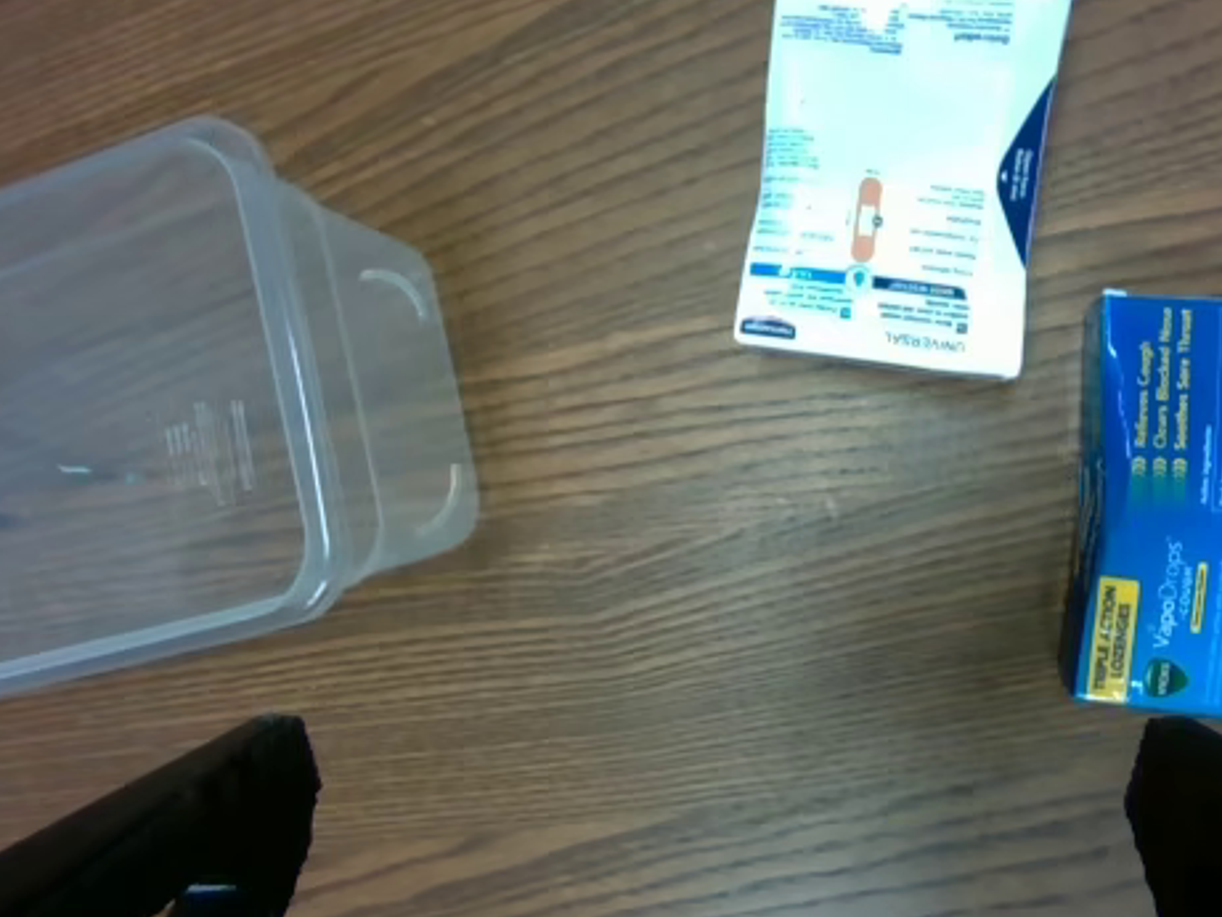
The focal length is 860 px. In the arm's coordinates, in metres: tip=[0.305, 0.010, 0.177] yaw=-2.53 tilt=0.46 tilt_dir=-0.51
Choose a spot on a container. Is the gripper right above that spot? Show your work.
Container: at (163, 369)
Going straight down, the gripper lands at: (837, 550)
Offset right in the image ≈ -0.267 m
Offset up in the image ≈ 0.063 m
Image right, in the arm's axes = (cos(yaw), sin(yaw)) = (cos(-2.53), sin(-2.53)) = (-0.819, -0.574)
Image up, in the arm's axes = (-sin(yaw), cos(yaw)) = (0.574, -0.819)
Move = offset right × image right + offset up × image up = -0.267 × (-0.819, -0.574) + 0.063 × (0.574, -0.819) = (0.255, 0.102) m
Target = tip + move = (0.305, 0.010) + (0.255, 0.102) = (0.560, 0.112) m
Length of the move = √(0.255² + 0.102²) = 0.275 m
Lined up (within 0.02 m)? 0.275 ≥ 0.02, so no
